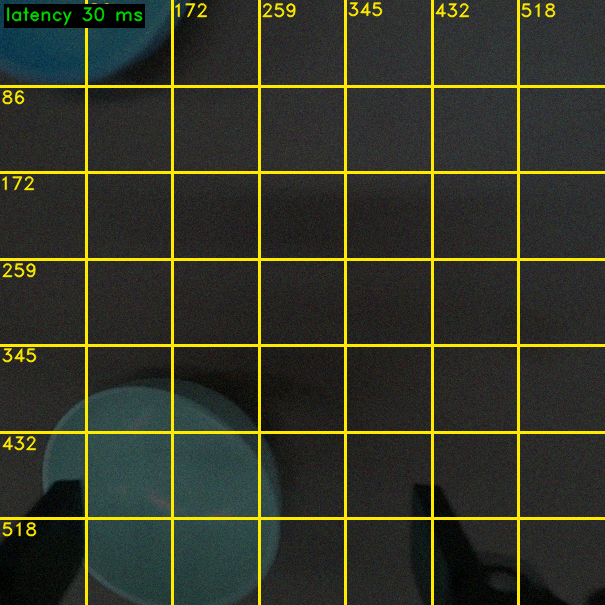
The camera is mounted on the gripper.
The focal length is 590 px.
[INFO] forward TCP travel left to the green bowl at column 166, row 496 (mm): 179
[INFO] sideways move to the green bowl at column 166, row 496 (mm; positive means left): 62
